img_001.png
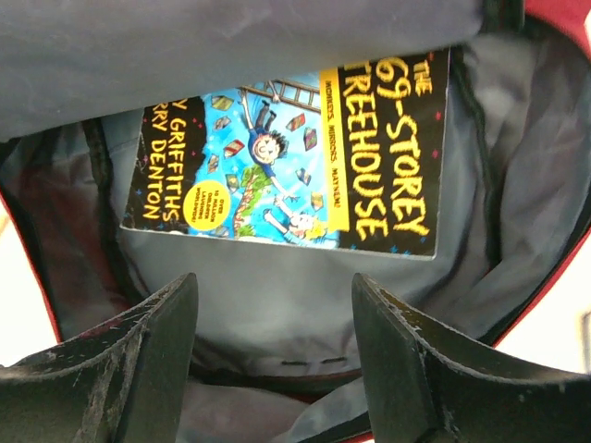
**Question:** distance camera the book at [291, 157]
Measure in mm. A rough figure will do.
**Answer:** 241 mm

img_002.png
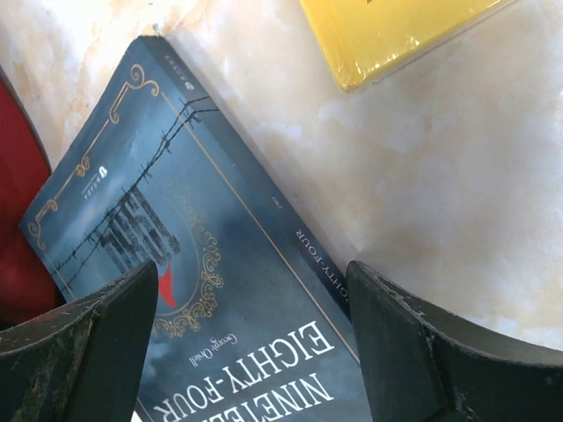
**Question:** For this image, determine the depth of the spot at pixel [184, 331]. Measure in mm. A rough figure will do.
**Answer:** 182 mm

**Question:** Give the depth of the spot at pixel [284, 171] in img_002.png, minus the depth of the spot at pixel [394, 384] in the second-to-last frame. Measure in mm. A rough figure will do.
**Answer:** 61 mm

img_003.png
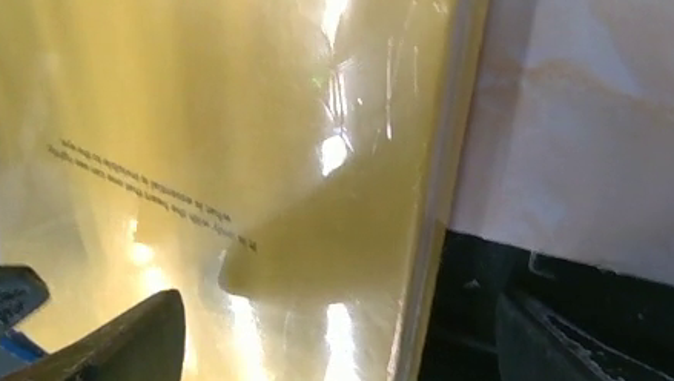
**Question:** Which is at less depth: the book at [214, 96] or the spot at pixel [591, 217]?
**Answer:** The spot at pixel [591, 217]

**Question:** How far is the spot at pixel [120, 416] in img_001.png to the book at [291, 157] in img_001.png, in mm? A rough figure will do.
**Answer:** 186 mm

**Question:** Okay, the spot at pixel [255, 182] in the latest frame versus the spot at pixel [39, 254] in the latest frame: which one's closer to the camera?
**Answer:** The spot at pixel [255, 182] in the latest frame

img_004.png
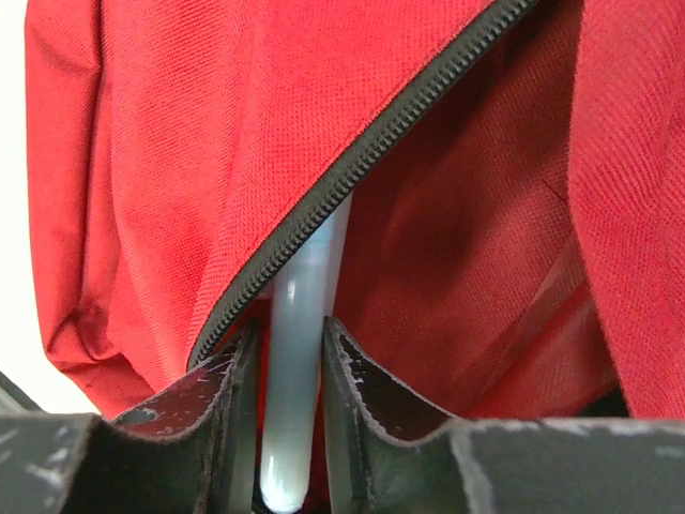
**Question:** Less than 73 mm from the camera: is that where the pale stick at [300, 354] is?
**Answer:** No

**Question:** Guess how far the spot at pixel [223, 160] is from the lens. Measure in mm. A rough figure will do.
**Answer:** 158 mm

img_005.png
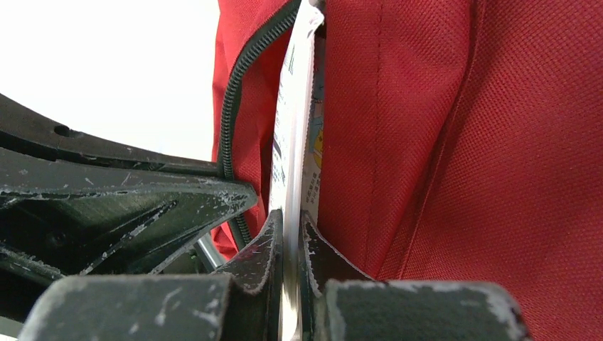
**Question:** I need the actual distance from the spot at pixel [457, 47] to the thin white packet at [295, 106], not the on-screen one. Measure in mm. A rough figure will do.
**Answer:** 53 mm

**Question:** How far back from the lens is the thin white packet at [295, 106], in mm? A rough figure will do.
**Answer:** 104 mm

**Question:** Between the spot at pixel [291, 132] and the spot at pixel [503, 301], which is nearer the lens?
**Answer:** The spot at pixel [503, 301]

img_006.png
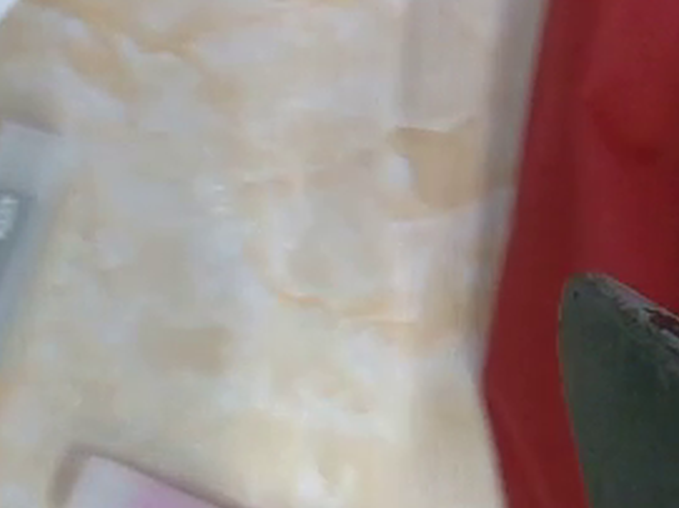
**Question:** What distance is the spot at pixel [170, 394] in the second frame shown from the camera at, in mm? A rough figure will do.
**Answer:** 199 mm

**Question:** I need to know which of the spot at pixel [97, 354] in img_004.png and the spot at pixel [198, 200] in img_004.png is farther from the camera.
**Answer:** The spot at pixel [97, 354] in img_004.png

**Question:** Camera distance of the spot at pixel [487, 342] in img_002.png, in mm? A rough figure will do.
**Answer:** 74 mm

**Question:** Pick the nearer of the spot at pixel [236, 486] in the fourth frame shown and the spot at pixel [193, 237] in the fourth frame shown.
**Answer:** The spot at pixel [236, 486] in the fourth frame shown

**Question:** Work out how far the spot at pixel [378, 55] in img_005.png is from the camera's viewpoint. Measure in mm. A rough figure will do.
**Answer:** 104 mm

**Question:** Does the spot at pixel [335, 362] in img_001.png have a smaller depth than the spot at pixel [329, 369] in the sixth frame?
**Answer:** Yes

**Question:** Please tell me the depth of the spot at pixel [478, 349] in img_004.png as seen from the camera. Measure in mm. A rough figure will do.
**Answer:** 147 mm

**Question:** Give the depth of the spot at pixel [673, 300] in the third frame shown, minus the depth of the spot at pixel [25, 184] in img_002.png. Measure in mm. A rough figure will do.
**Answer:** -106 mm

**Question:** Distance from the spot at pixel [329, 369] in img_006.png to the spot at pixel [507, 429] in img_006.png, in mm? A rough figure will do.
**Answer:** 57 mm

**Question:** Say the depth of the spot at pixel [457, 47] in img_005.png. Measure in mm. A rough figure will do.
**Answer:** 93 mm

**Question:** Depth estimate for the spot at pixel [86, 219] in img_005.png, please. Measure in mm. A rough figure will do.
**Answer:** 125 mm

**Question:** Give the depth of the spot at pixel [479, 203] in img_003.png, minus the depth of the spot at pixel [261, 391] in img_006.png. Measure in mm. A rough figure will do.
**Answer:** -219 mm

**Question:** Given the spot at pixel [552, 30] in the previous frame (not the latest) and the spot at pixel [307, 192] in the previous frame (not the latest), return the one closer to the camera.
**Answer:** The spot at pixel [552, 30] in the previous frame (not the latest)

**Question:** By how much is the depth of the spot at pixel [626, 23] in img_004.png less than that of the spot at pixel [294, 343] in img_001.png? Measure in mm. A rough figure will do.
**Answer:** 163 mm

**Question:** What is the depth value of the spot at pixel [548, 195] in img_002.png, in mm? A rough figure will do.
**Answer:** 114 mm

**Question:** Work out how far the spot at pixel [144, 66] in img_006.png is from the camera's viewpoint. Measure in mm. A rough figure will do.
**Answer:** 327 mm

